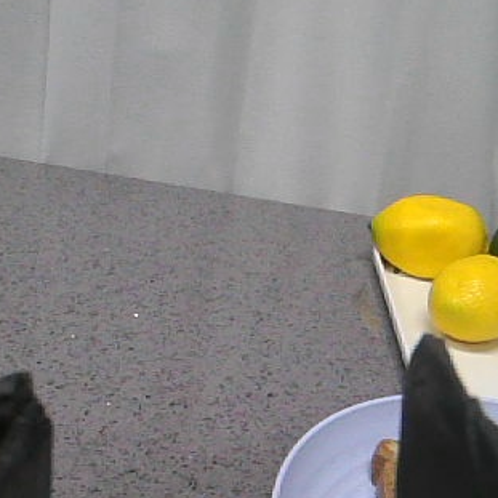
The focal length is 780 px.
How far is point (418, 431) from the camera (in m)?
0.110
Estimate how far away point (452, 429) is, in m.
0.100
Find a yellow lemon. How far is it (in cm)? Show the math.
Pixel: (425, 232)
Endpoints: (383, 256), (474, 209)
Span in the image = sqrt((474 - 383)^2 + (256 - 209)^2) = 102 px
Physical span: about 7.8 cm
Distance = focal length * physical span / span in the image = 780 * 7.8 / 102 = 59.6 cm
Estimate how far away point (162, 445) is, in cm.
38.2
